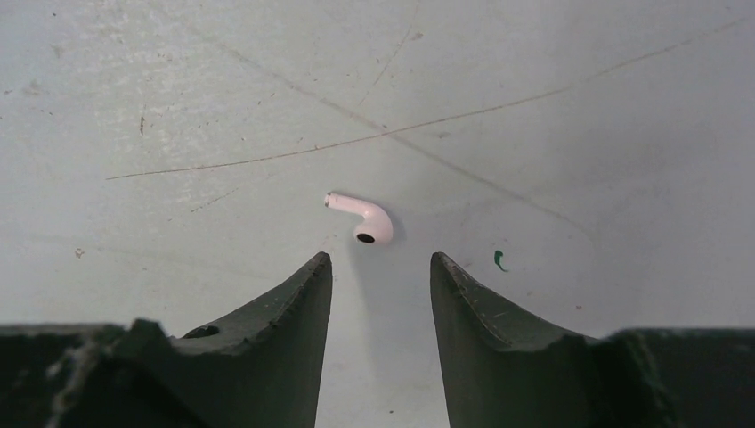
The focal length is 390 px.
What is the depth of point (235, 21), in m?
0.139
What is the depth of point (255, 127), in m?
0.151
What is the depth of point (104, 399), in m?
0.034
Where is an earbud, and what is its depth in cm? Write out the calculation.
Location: (373, 231)
Edge pixels: (341, 195), (388, 242)
Span in pixels = √((388 - 341)² + (242 - 195)²) = 66 px
Physical span ≈ 2.9 cm
Depth = focal length × physical span / span in pixels = 390 × 2.9 / 66 = 17.1 cm
